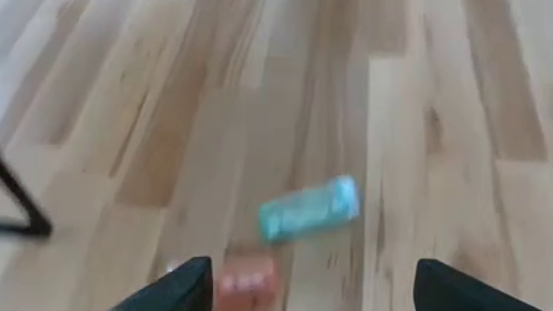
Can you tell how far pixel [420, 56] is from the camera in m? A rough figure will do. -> Around 0.41 m
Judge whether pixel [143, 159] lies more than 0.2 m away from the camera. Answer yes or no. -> Yes
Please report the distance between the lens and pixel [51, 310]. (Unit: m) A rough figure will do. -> Around 0.27 m
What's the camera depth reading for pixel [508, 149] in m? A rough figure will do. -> Around 0.34 m
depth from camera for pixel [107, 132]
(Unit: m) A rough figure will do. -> Around 0.36 m
